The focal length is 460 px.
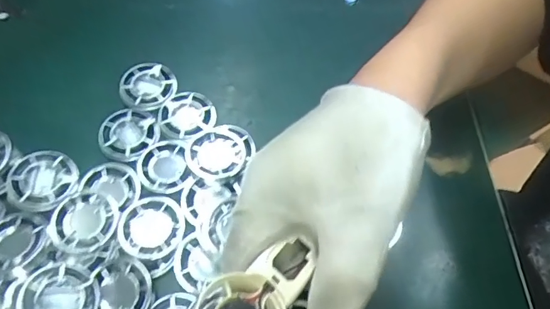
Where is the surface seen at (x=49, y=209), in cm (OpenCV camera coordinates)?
(-13.4, 3.3, 27.3)

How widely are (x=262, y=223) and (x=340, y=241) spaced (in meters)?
0.035

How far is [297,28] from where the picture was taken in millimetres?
437

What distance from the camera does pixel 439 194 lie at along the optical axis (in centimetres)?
32.0

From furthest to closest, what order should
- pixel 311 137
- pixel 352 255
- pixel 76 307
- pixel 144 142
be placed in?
pixel 144 142 → pixel 76 307 → pixel 311 137 → pixel 352 255

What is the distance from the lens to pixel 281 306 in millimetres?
193

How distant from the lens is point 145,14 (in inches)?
15.11

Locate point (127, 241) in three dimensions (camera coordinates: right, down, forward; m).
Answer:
(-0.087, 0.051, 0.270)

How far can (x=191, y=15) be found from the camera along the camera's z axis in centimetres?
39.2

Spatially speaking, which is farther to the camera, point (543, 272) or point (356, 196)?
point (543, 272)

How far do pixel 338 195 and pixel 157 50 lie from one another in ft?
0.972

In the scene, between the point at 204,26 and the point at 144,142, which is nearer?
the point at 144,142

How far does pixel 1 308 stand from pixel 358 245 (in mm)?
197

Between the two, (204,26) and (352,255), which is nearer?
(352,255)

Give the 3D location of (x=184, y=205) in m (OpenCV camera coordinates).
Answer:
(-0.056, 0.032, 0.284)

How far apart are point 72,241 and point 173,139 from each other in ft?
0.291

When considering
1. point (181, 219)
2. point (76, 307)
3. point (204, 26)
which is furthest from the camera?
point (204, 26)

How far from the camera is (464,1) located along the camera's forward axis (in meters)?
0.289

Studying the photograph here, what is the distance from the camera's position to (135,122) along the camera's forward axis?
31.6 cm

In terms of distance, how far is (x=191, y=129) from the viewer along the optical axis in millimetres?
313

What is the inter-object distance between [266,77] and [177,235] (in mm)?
258

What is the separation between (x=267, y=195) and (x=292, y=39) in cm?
28.9

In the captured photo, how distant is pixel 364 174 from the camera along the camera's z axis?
0.633 feet
